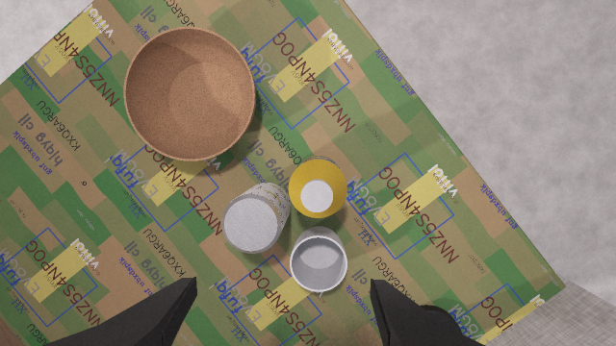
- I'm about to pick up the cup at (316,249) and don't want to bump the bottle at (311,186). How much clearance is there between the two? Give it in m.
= 0.032
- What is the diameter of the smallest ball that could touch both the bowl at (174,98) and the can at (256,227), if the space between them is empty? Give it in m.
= 0.054
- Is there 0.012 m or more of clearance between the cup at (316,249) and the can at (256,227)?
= yes
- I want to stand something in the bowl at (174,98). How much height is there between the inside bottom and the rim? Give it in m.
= 0.062
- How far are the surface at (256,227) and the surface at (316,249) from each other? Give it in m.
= 0.147
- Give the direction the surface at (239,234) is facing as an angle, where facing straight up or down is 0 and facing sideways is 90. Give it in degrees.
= 0
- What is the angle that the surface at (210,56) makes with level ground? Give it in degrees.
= 51
